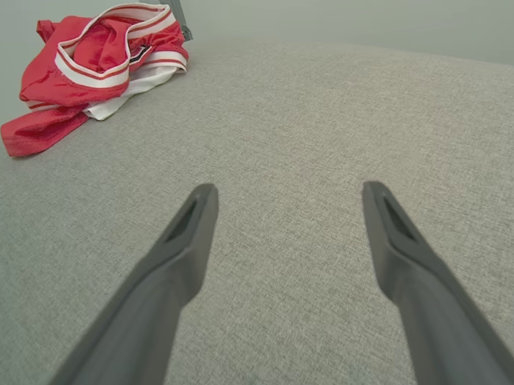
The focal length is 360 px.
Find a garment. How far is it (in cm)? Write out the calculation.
Position in the image: (114, 54)
Edge pixels: (19, 97), (174, 17)
Apparent size = √((174 - 19)² + (97 - 17)²) = 174 px
Actual size ≈ 19.6 cm
Depth = focal length × actual size / apparent size = 360 × 19.6 / 174 = 40.6 cm
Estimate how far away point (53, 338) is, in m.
0.22
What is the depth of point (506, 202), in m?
0.22
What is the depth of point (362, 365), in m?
0.17
